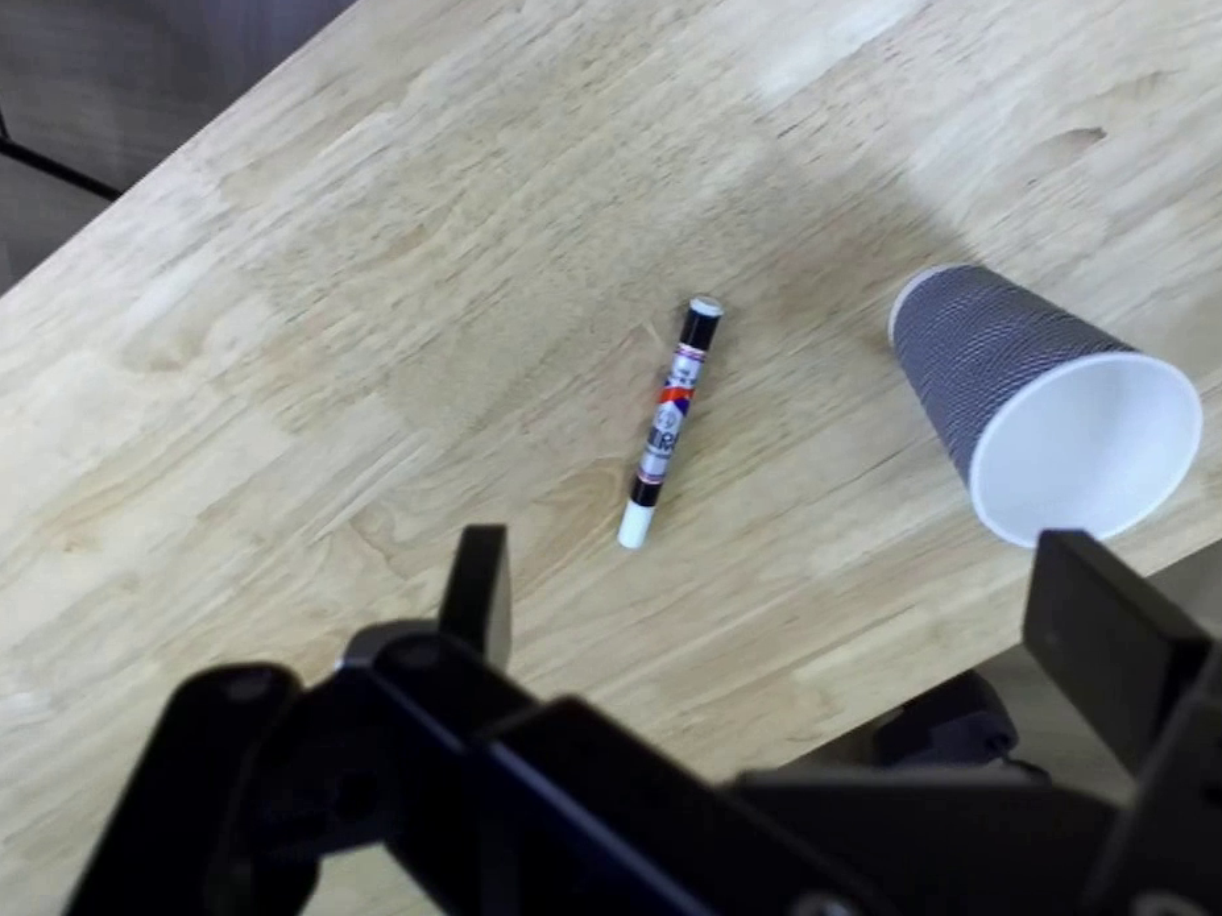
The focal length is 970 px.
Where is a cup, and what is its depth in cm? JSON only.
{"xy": [1065, 413], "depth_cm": 36.9}
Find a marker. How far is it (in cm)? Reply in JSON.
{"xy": [701, 307], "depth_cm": 46.0}
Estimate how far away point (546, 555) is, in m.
0.55
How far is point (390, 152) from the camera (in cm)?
42.8
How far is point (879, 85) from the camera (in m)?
0.43
